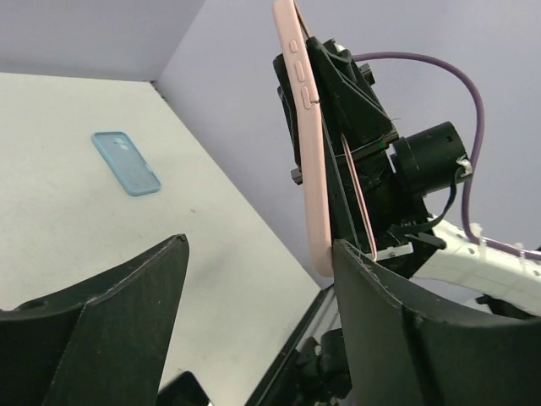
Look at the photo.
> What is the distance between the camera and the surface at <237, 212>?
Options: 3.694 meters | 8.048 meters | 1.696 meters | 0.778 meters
0.778 meters
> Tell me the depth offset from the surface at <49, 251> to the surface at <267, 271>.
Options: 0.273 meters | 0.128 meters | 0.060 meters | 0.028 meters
0.273 meters
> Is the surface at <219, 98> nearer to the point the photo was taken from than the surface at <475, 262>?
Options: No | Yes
No
